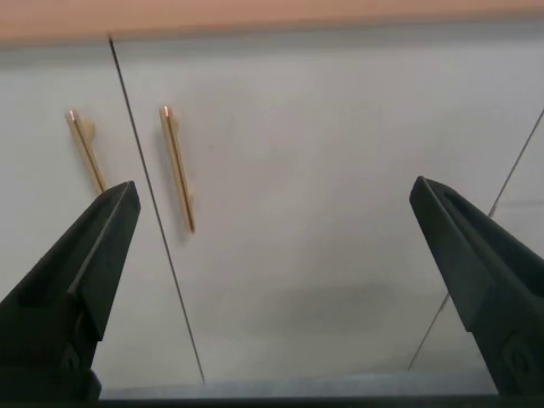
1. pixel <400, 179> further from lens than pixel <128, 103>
Yes
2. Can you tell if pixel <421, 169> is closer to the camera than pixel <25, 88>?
No
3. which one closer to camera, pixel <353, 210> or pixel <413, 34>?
Pixel <413, 34>
